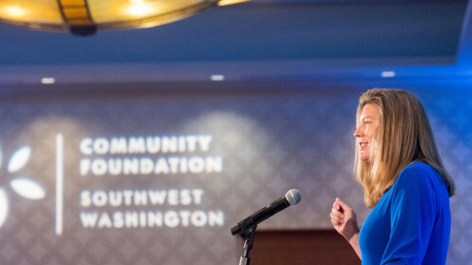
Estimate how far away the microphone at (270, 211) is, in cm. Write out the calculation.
Edges: (232, 235), (300, 193)
Real size across the view ≈ 21.9 cm
Apparent size = √((300 - 232)² + (235 - 193)²) = 80 px
Focal length ≈ 2440 px
Distance from the camera = focal length · real size / apparent size = 2440 · 21.9 / 80 = 668.0 cm
